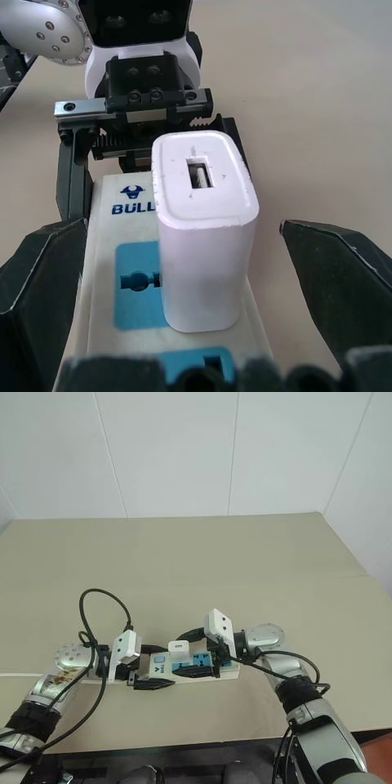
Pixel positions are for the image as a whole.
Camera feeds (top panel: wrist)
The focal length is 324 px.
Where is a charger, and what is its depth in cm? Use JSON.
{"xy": [201, 238], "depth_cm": 7.2}
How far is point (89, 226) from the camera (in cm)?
13.2
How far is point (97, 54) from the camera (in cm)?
16.2
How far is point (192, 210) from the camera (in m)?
0.07
